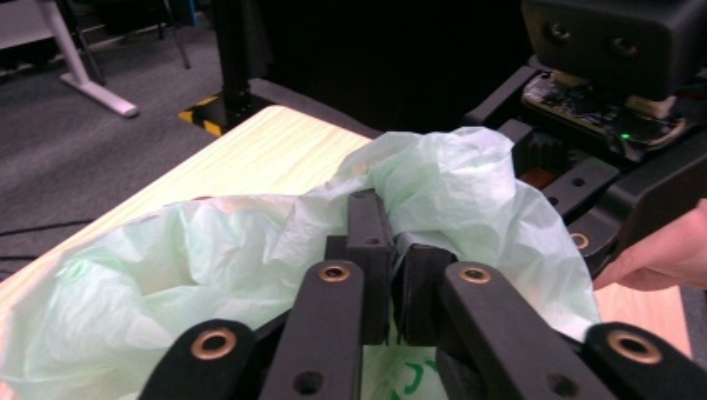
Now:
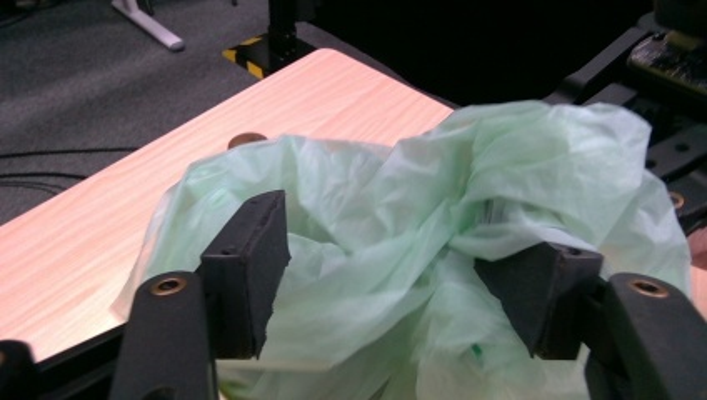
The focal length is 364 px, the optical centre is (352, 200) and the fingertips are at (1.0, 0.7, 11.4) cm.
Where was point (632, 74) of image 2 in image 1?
[528, 110]
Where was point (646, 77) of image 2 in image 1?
[540, 113]
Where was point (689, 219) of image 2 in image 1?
[597, 256]
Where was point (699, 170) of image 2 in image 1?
[598, 207]
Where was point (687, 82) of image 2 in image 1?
[573, 117]
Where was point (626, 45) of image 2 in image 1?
[517, 84]
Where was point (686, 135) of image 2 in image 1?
[581, 169]
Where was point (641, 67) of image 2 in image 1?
[533, 104]
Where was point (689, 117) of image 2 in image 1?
[582, 150]
